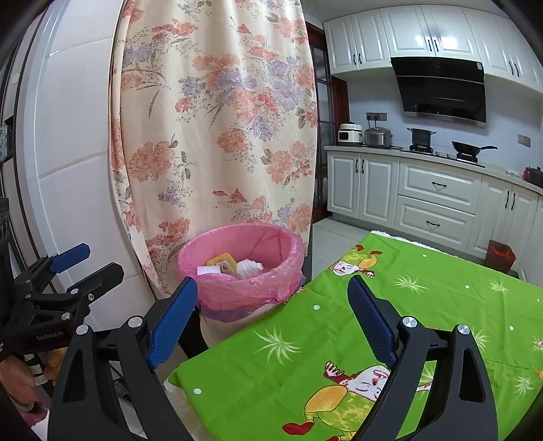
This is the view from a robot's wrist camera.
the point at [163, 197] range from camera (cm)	43.9
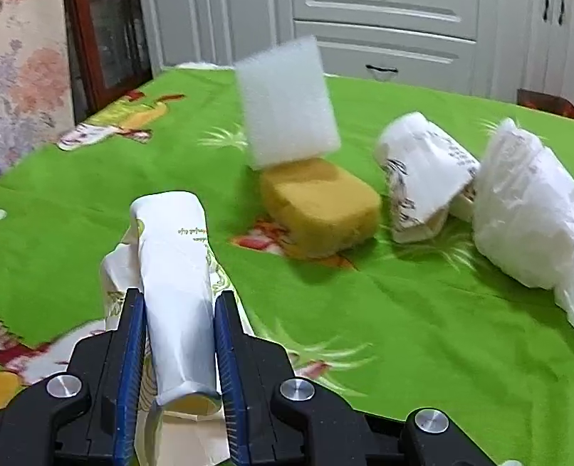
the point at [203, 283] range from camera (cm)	12.4
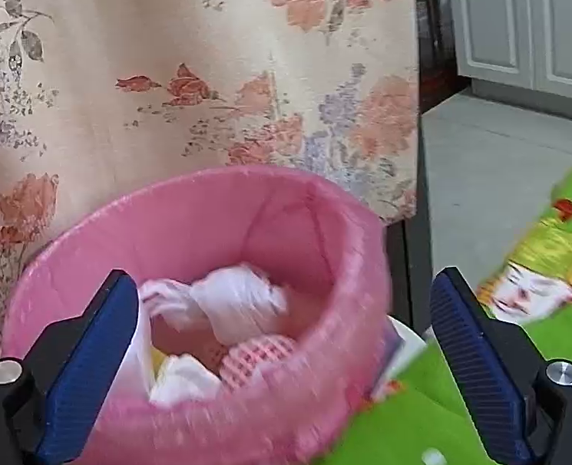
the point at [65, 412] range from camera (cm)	7.7
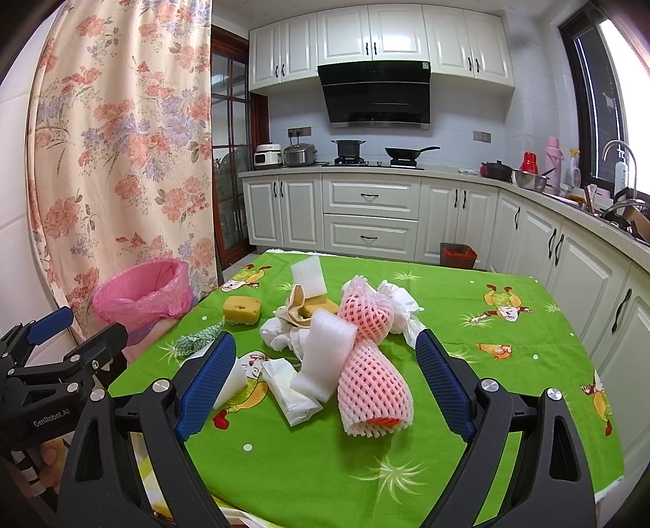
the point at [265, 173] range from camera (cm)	196.0
